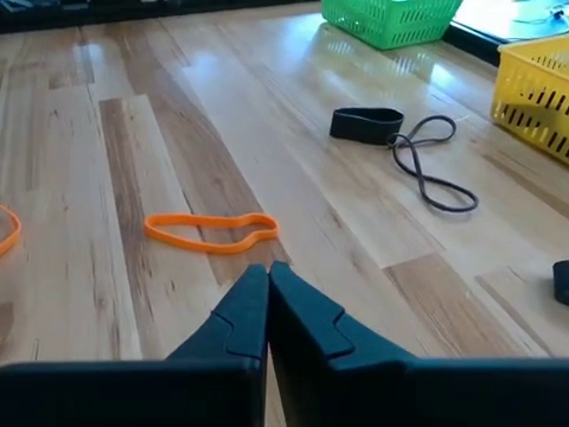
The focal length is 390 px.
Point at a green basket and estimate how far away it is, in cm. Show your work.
Location: (394, 24)
Opposite edges: (332, 24), (448, 24)
Size in pixels = 448 - 332 = 116 px
Actual size ≈ 13.3 cm
Depth = focal length * actual size / size in pixels = 390 * 13.3 / 116 = 44.7 cm
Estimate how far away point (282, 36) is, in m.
0.472
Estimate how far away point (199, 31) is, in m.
0.483
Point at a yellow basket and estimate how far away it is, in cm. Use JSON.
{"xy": [549, 101], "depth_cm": 27.1}
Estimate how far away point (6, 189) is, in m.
0.259
